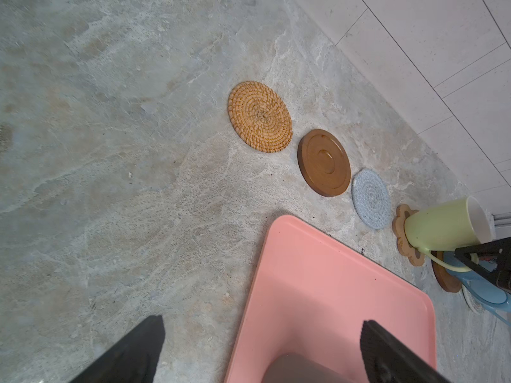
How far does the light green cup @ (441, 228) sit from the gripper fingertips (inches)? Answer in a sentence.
The separation between the fingertips and the light green cup @ (441, 228) measures 17.1 inches.
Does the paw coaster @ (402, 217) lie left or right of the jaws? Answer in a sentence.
In this image, the paw coaster @ (402, 217) sits on the gripper's right.
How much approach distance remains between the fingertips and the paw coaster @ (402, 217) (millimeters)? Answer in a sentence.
Ignoring sideways offset, the paw coaster @ (402, 217) is ahead of the fingertips along the tool axis by 313 millimeters.
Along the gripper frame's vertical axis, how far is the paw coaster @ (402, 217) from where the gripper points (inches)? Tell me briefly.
It's 5.1 inches down.
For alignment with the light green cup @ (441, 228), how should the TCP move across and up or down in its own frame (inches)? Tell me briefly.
It's 12.8 inches to the right and 4.8 inches down.
